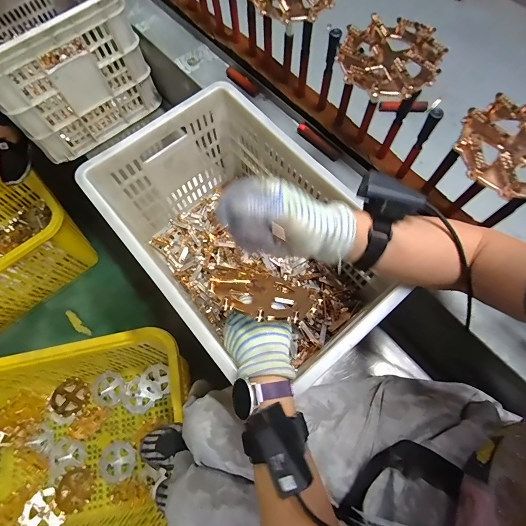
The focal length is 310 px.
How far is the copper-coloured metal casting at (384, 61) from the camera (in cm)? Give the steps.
Edge pixels: (338, 50), (448, 50)
True size ≈ 14.7 cm
Apparent size = 448 - 338 = 110 px
Distance = focal length * true size / apparent size = 310 * 14.7 / 110 = 41.4 cm
